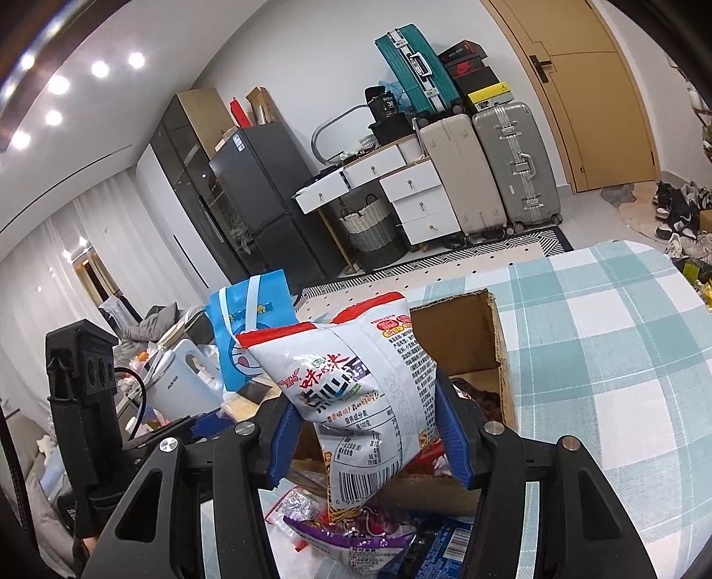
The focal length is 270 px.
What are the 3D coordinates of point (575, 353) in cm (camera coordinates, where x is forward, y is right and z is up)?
(25.7, 25.0, -5.5)

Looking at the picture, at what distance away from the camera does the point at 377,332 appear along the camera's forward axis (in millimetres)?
112

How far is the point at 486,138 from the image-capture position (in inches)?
56.63

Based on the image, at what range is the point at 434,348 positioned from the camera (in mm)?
312

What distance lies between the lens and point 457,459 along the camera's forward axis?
0.07m

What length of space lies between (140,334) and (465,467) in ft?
8.23

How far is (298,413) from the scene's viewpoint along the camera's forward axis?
95 mm

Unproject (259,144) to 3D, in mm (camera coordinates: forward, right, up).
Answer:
(2220, -1089, 1624)

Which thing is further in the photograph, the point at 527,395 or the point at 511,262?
the point at 511,262

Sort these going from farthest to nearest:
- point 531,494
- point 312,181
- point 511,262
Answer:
1. point 312,181
2. point 511,262
3. point 531,494

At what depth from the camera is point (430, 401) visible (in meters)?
0.11

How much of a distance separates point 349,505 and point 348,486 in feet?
0.04

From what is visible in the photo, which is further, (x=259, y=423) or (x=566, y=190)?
(x=566, y=190)

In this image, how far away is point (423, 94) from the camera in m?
1.47

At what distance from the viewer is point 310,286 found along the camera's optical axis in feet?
9.57

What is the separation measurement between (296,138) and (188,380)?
9.486 ft

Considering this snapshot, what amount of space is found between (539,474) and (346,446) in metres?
0.07

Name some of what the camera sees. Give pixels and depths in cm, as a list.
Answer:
- bag (356,391): 9.3 cm
- white kettle (187,382): 59.3 cm
